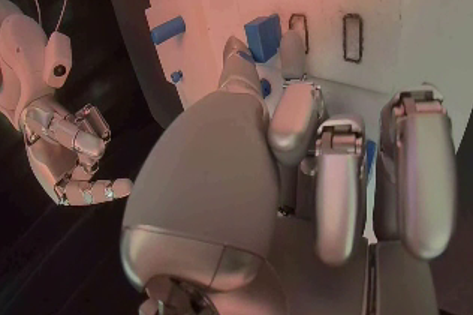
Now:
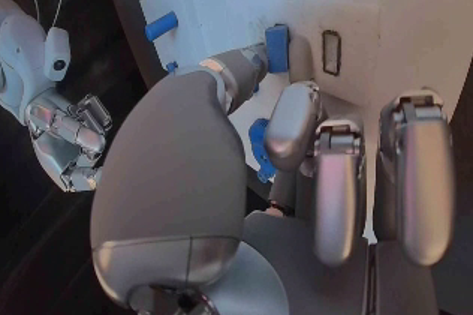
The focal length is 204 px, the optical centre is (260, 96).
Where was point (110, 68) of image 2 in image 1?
[111, 87]
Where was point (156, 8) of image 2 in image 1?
[162, 14]
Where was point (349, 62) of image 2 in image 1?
[372, 46]
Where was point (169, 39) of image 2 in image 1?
[175, 46]
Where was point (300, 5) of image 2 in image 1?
out of view
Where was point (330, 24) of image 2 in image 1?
[351, 7]
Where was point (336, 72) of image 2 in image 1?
[357, 59]
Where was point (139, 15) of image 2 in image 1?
[144, 26]
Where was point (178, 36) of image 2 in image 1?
[185, 43]
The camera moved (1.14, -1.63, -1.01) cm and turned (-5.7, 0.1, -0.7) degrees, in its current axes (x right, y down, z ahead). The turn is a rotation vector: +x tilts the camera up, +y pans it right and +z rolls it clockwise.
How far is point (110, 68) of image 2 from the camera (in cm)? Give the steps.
Match in image 1: (111, 87)
Lens distortion: too large to triangulate
Depth ~ 98.5 cm
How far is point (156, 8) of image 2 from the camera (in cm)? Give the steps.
Match in image 1: (162, 14)
Lens distortion: too large to triangulate
Depth ~ 25.5 cm
